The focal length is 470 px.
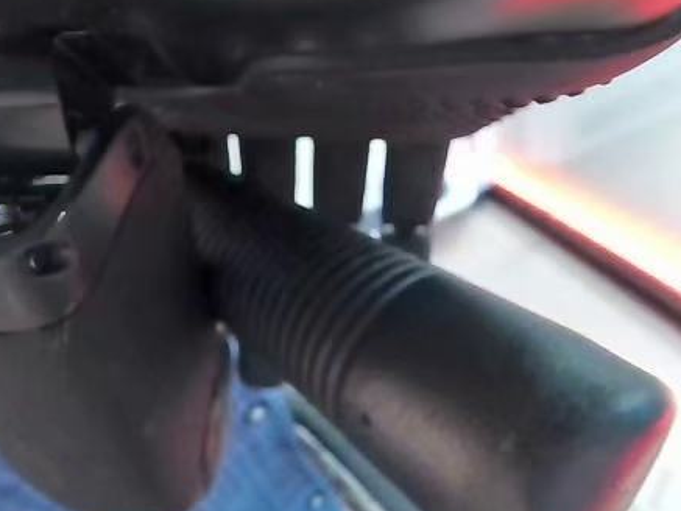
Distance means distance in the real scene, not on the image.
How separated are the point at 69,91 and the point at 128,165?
0.011 metres

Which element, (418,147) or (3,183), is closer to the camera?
(3,183)

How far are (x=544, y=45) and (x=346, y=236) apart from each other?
3.9 centimetres

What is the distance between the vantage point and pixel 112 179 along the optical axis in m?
0.062

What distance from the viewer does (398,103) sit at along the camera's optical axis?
7.1 centimetres

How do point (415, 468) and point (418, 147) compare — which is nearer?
point (415, 468)

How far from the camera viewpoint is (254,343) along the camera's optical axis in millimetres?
83

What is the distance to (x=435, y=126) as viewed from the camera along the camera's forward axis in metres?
0.082

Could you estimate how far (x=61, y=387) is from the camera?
0.062 metres

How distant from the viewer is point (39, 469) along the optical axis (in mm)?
70

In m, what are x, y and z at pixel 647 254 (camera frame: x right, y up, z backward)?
(0.518, -0.003, -0.880)

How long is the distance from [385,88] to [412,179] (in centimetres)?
5.2

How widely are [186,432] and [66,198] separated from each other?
0.047m

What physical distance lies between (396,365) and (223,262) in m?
0.038

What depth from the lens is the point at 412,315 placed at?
7.2 cm

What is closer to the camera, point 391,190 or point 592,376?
point 592,376

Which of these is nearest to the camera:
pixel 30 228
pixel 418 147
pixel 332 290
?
pixel 30 228

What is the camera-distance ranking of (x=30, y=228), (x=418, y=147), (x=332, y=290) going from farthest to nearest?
(x=418, y=147), (x=332, y=290), (x=30, y=228)

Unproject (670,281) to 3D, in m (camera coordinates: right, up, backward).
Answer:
(0.535, -0.046, -0.844)

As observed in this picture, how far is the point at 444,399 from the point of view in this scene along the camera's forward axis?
0.214ft

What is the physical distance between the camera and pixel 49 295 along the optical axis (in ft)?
0.186

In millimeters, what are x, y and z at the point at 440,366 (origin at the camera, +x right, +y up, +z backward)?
(14, -16, -67)

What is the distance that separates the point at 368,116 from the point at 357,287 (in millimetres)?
27
